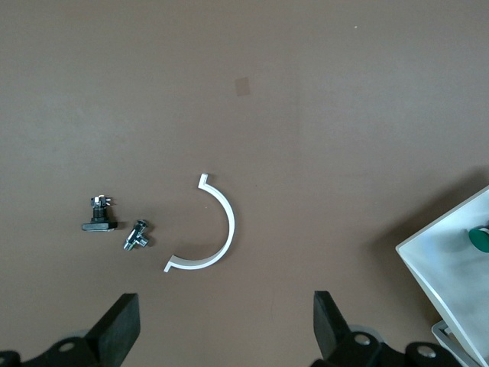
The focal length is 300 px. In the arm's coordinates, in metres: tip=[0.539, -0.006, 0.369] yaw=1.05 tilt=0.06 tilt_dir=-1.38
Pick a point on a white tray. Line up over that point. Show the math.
White tray: pixel (447, 265)
Spot straight below the gripper: (250, 195)
Error right in the image ≈ 0.313 m
Error up in the image ≈ -0.108 m
Image right, in the arm's axes = (cos(yaw), sin(yaw)) = (cos(1.05), sin(1.05)) = (0.498, 0.867)
Image up, in the arm's axes = (-sin(yaw), cos(yaw)) = (-0.867, 0.498)
Move = error right · image right + error up · image up = 0.313 · (0.498, 0.867) + (-0.108) · (-0.867, 0.498) = (0.250, 0.218) m
New position = tip + move = (0.539, -0.006) + (0.250, 0.218) = (0.789, 0.212) m
Length of the move = √(0.250² + 0.218²) = 0.332 m
Already lined up (within 0.02 m)? 0.332 ≥ 0.02, so no
